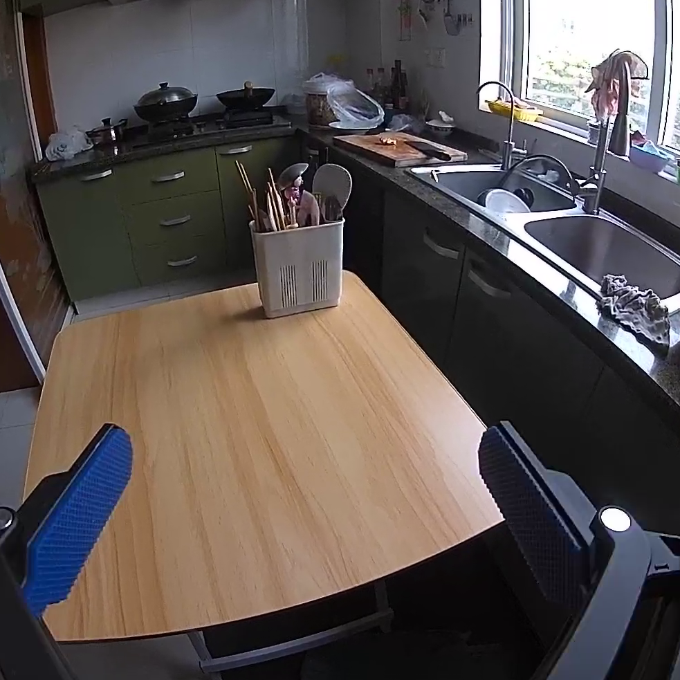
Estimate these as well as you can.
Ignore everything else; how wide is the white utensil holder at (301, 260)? around 14 cm
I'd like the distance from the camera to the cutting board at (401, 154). around 125 cm
